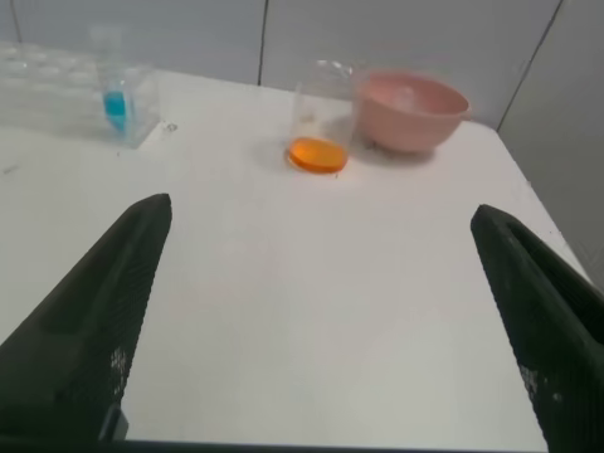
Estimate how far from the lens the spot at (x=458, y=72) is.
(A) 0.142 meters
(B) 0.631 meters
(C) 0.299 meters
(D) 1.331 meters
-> B
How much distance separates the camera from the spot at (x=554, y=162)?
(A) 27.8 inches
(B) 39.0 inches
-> A
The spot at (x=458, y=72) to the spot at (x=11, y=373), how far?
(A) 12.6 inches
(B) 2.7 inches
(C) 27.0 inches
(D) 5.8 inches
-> C
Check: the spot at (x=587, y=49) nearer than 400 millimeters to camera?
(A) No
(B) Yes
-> A
